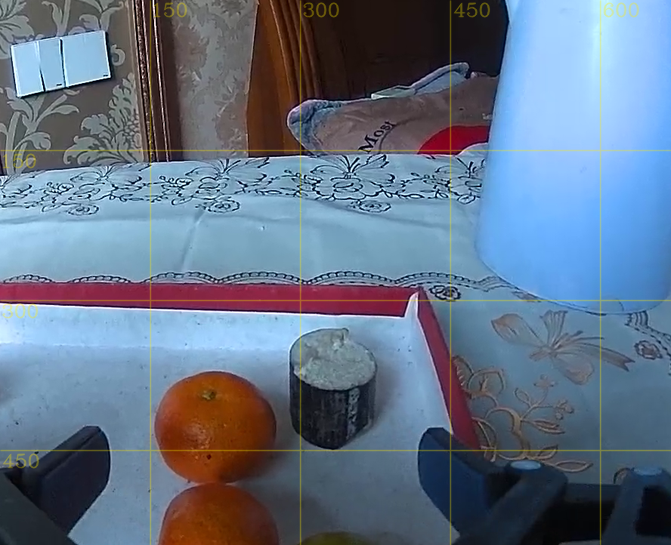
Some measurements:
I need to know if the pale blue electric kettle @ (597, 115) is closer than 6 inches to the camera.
No
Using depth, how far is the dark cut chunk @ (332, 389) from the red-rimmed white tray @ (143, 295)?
Around 4.4 inches
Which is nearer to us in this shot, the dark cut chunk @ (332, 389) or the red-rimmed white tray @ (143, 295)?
The dark cut chunk
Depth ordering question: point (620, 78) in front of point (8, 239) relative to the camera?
Yes
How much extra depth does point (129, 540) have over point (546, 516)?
Around 3.5 inches
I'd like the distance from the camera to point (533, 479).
Around 3.5 inches
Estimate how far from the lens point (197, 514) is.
Around 5.4 inches
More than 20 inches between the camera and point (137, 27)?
Yes
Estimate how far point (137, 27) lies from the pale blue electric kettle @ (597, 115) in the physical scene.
Around 34.2 inches
